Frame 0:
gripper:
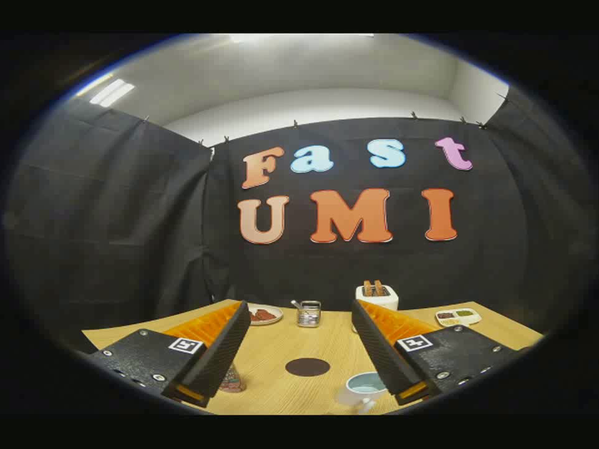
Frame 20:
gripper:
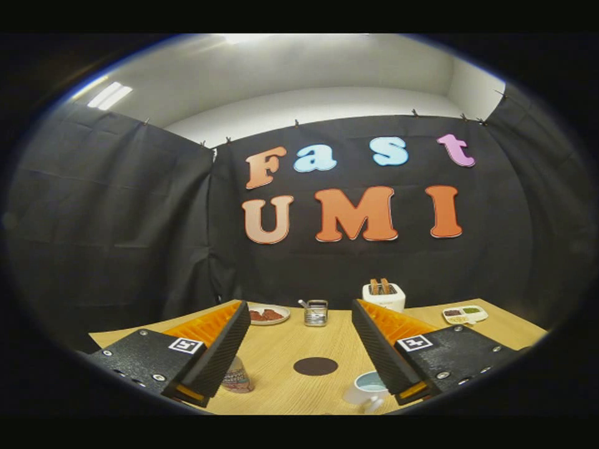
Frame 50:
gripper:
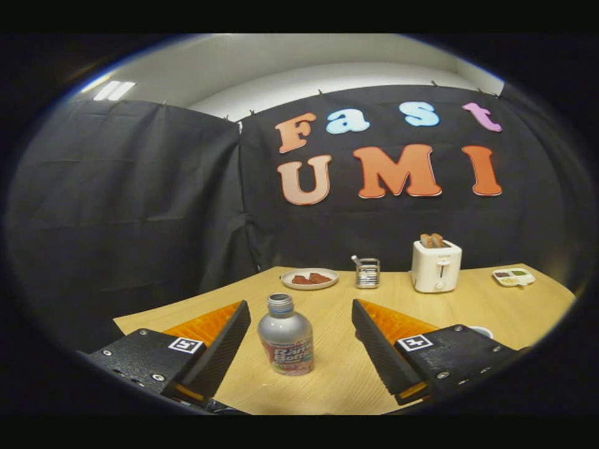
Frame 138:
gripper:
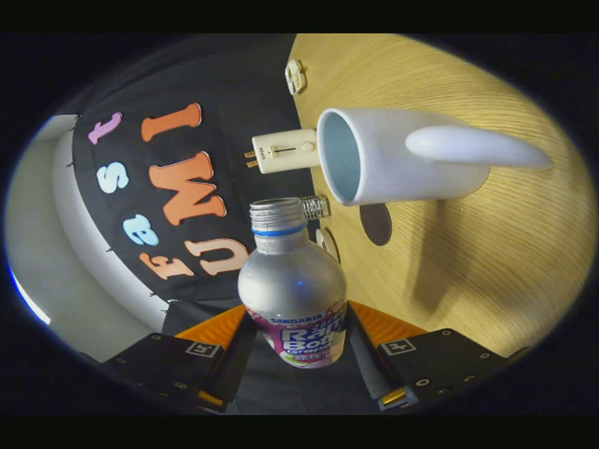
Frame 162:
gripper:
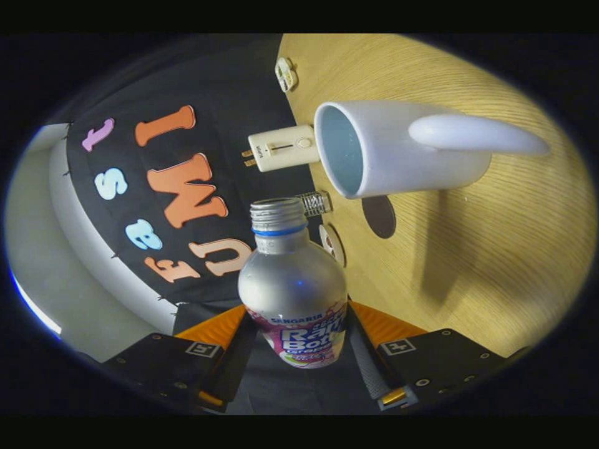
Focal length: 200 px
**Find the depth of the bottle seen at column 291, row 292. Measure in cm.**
Estimated at 9.4 centimeters.

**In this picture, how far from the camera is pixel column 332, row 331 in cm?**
Pixel column 332, row 331 sits about 10.8 centimeters away.

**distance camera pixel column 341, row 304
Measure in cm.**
Its depth is about 10.7 centimeters.

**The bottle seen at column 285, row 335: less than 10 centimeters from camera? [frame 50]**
No.

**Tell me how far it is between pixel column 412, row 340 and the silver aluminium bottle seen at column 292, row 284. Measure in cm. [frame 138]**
Looks like 6.7 centimeters.

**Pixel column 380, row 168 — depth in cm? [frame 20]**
Somewhere near 78.9 centimeters.

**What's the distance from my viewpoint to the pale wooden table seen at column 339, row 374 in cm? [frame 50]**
That's 20.6 centimeters.

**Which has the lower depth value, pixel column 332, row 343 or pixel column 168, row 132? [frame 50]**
Pixel column 332, row 343 is in front.

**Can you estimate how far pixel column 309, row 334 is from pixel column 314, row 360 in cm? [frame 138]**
My estimate is 4.1 centimeters.

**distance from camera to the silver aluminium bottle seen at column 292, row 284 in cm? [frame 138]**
It's roughly 9.5 centimeters from the lens.

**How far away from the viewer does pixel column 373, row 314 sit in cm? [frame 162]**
10.8 centimeters, roughly.

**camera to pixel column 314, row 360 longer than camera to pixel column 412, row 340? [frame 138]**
Yes.

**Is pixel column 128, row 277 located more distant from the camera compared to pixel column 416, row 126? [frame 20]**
No.

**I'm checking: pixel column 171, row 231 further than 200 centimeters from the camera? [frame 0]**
No.

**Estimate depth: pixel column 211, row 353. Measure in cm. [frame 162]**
6.4 centimeters or so.

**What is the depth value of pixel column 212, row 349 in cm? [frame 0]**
Looks like 6.5 centimeters.

